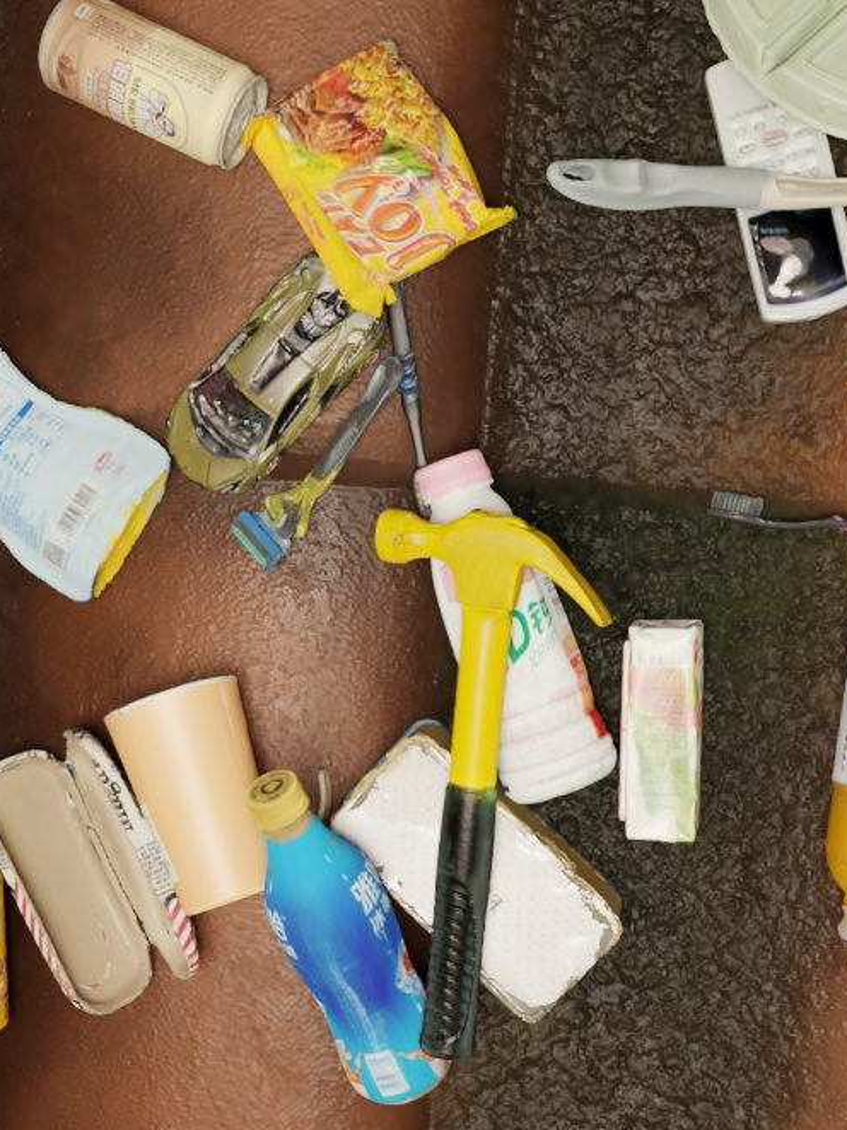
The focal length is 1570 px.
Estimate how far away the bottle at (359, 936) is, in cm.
86.8
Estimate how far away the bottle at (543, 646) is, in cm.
88.5
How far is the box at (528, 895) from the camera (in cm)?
90.4
